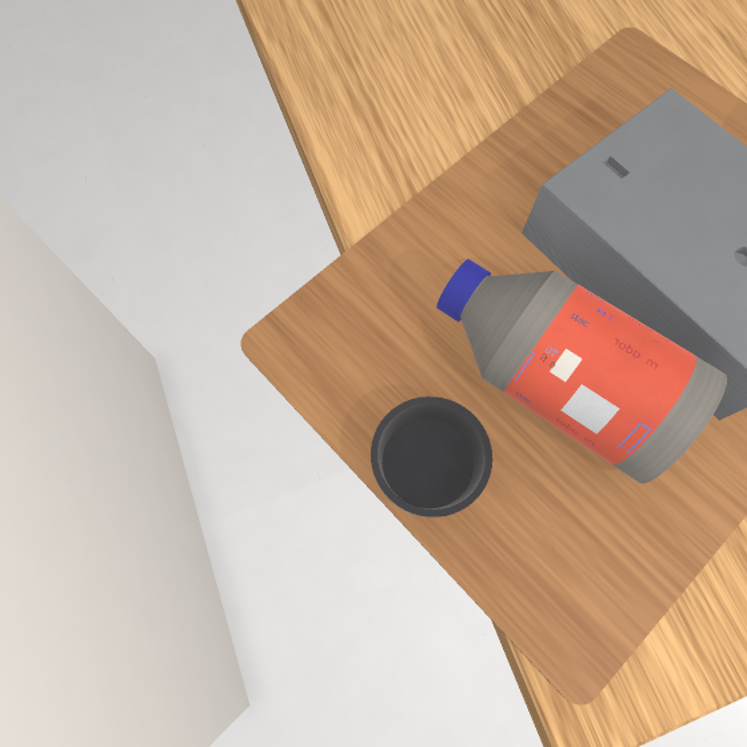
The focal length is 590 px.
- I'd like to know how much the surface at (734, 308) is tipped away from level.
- Roughly 0 deg.
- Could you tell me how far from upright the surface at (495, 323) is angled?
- Roughly 39 deg.
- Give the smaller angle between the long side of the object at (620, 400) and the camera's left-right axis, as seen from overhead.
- Roughly 36 deg.
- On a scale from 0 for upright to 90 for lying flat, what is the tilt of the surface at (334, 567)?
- Roughly 90 deg.
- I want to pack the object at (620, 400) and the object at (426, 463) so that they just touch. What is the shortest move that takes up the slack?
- Roughly 0.7 inches.
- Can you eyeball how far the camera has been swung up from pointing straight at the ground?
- Roughly 20 deg.
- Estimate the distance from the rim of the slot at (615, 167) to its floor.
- Roughly 0.2 inches.
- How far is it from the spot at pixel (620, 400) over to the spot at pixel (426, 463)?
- Roughly 3.9 inches.
